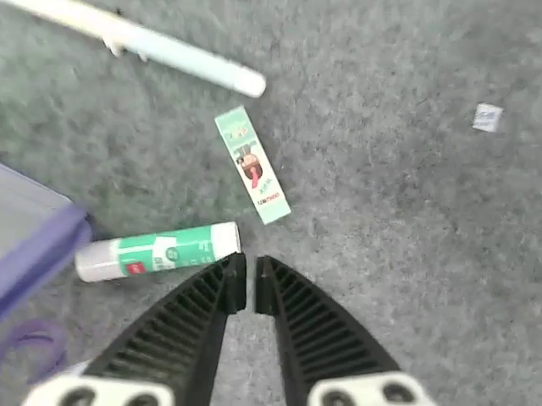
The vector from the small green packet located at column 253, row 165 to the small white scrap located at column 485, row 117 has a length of 133mm.
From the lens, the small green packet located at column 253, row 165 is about 197mm away.
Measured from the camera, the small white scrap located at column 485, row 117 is 214mm away.
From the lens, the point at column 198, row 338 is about 93mm away.
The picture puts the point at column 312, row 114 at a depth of 208mm.
